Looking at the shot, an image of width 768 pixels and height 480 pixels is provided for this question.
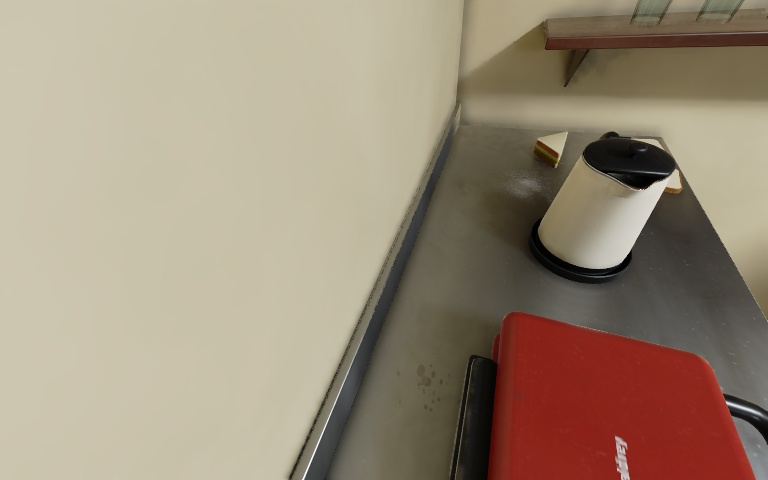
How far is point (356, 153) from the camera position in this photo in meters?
0.337

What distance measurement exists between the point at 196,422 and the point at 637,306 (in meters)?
0.649

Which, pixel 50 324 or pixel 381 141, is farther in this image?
pixel 381 141

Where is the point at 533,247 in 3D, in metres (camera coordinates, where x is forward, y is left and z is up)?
(0.589, -0.310, -0.016)

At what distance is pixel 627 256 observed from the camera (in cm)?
54.9

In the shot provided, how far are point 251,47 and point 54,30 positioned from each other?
95mm

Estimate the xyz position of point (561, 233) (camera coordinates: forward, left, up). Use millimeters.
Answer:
(522, -327, 12)

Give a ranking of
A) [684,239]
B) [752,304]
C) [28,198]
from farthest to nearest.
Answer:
[684,239]
[752,304]
[28,198]

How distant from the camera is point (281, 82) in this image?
0.667 ft

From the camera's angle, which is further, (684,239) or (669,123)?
(669,123)

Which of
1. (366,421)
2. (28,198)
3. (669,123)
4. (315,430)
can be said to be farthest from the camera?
(669,123)

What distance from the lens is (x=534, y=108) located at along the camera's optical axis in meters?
0.924

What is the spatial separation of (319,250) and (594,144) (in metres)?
0.480

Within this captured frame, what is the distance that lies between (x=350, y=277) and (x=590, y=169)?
1.338 feet

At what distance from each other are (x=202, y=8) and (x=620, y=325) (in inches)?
25.58

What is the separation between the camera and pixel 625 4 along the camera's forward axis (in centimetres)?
69.8

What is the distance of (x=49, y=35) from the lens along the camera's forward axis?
98mm

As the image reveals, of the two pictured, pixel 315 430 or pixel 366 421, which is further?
pixel 366 421

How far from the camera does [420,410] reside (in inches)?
16.63

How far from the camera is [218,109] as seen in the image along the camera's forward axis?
0.530ft

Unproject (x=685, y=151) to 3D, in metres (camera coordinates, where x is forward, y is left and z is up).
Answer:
(0.869, -0.923, 0.271)

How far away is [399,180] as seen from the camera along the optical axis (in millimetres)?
523

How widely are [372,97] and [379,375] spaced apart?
0.412 meters
